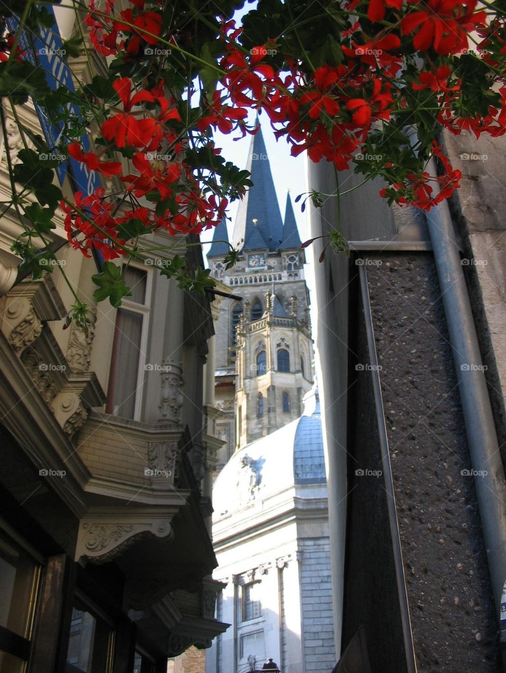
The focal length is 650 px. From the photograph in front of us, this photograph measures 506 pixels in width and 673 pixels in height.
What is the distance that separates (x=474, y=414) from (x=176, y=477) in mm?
5715

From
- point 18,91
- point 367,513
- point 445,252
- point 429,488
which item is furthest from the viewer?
point 367,513

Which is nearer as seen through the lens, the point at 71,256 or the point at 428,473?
the point at 428,473

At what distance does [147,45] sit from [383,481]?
5.82 ft

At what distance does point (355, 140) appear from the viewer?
204 cm

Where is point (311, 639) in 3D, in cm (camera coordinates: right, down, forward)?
(281, 1462, 3144)

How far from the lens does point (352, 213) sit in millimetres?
4520

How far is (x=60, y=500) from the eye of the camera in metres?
6.29

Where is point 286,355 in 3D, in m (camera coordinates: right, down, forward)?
(4.05, 2.32, 77.56)

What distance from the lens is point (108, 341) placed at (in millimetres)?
8500

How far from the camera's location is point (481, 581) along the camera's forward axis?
2.17 meters

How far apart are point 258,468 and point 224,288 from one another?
2608cm

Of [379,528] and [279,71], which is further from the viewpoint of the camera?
[379,528]

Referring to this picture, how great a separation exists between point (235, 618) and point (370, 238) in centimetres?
3608

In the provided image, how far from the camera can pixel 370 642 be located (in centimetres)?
332

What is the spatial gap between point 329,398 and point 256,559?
3051 centimetres

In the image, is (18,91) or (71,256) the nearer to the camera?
(18,91)

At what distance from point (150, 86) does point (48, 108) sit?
0.35 metres

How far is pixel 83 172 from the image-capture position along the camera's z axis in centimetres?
461

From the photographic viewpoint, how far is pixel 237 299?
56.2 feet

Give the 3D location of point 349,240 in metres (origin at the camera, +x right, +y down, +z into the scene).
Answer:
(0.69, -0.69, 4.68)

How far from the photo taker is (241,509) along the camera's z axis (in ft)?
128

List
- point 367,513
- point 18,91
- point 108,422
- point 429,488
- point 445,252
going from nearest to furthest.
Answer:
1. point 18,91
2. point 429,488
3. point 445,252
4. point 367,513
5. point 108,422
